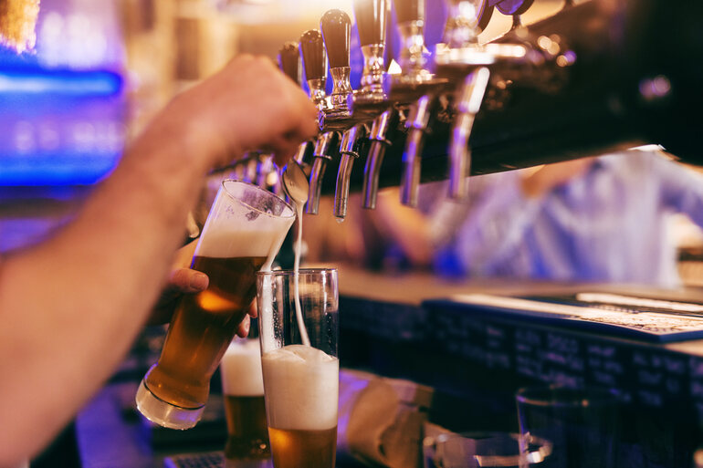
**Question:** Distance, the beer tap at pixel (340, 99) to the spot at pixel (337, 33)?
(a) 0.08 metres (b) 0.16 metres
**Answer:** (a) 0.08 metres

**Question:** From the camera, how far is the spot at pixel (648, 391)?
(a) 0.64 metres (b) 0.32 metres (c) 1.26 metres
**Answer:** (c) 1.26 metres

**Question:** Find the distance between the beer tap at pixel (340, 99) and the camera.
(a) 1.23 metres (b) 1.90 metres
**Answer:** (a) 1.23 metres

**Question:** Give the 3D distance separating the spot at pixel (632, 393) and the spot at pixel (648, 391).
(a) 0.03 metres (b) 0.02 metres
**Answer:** (a) 0.03 metres

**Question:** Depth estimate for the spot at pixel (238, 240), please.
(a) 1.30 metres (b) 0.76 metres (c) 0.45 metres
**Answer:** (a) 1.30 metres

